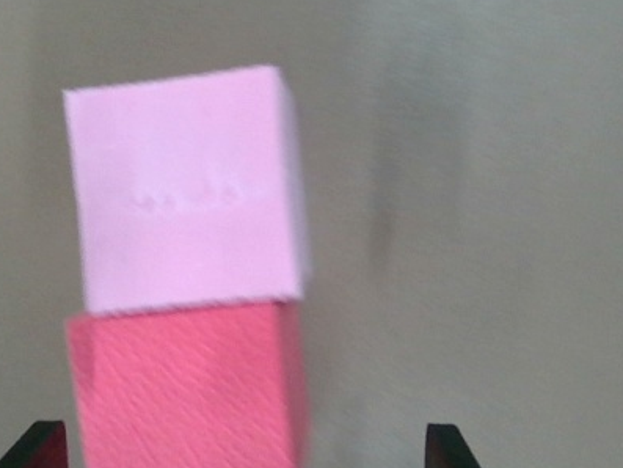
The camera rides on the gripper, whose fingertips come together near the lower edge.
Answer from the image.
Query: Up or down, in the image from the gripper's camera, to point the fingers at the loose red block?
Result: Move the hand up.
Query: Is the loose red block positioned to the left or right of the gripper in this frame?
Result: For the loose red block, it's left.
